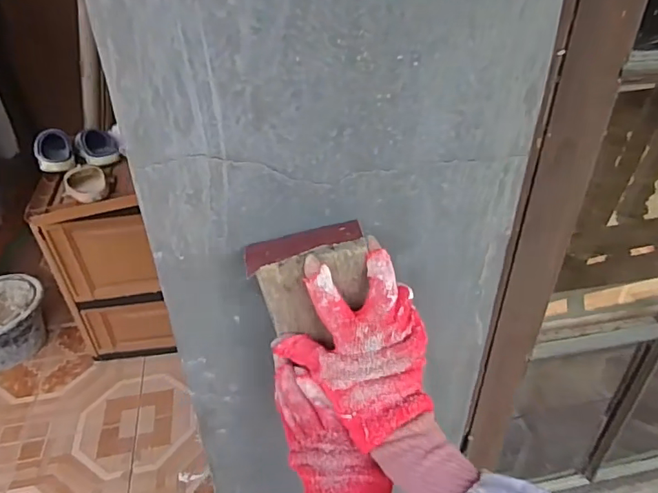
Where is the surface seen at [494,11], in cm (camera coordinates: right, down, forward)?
(11.6, -16.5, 34.7)

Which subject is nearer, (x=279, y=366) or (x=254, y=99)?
(x=254, y=99)

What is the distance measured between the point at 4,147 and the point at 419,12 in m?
2.376

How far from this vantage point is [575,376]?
157.1cm

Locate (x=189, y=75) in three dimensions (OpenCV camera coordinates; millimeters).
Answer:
(-97, -120, 347)

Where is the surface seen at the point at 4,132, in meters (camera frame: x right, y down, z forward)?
(-1.436, -0.505, 2.197)

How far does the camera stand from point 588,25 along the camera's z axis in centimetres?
40.4

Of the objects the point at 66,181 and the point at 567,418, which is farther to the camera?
the point at 567,418

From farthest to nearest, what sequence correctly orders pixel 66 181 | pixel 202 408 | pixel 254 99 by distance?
1. pixel 66 181
2. pixel 202 408
3. pixel 254 99

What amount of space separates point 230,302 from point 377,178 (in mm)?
178

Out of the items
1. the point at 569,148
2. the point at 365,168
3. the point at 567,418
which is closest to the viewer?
the point at 365,168

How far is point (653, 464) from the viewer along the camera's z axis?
36.99 inches

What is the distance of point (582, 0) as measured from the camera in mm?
393

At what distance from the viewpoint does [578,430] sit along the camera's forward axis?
1582 mm

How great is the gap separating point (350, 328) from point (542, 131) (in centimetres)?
25.9

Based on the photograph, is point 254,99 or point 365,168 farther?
point 365,168

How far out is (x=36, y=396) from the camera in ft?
4.803

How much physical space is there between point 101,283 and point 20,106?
1173mm

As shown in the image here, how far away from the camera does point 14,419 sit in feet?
4.635

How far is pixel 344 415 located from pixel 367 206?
6.87 inches

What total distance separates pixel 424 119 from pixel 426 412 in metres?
0.235

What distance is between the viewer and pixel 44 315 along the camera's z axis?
172.1cm

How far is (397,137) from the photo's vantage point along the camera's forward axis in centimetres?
39.3
